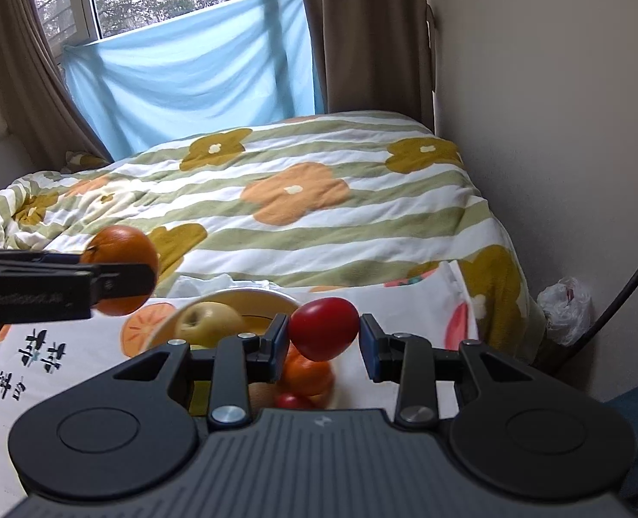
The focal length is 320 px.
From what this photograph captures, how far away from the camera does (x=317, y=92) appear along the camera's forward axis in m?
1.346

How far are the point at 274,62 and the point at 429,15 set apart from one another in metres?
0.736

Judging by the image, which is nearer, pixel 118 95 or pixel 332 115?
pixel 332 115

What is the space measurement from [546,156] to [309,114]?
1149 mm

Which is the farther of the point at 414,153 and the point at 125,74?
the point at 125,74

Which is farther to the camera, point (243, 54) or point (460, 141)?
point (243, 54)

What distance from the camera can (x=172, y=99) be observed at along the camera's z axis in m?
1.326

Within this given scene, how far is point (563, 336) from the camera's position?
54.5 cm

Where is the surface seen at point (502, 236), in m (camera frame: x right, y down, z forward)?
(0.385, -0.044, 0.593)

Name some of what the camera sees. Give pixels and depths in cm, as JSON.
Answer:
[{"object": "small red tomato", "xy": [323, 327], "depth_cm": 13.0}, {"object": "printed white cloth", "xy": [403, 312], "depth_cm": 32.3}, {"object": "yellow bowl", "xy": [252, 302], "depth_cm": 33.0}, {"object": "apple", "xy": [207, 323], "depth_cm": 26.2}]

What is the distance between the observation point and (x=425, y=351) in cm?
8.9

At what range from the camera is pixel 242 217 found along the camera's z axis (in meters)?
0.783

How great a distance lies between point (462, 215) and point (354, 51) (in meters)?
0.895

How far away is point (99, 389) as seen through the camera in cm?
5.7

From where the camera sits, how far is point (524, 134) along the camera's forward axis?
684mm

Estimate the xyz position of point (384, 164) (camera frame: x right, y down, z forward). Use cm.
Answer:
(18.9, -27.3, 88.6)

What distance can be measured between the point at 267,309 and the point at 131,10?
5.339ft

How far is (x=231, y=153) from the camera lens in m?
1.052
